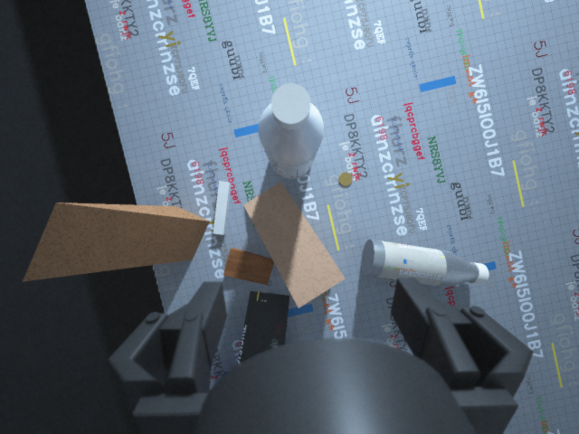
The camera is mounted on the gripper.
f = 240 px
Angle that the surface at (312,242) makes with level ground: 27°
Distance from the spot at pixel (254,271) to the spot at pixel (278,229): 8.2 cm
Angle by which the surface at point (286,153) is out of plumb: 27°
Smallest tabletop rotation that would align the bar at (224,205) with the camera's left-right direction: 83°
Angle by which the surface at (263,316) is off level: 30°
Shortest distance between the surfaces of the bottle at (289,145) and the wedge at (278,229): 0.6 cm
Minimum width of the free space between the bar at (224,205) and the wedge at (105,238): 1.1 cm
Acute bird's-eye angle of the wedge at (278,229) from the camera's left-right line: 57°
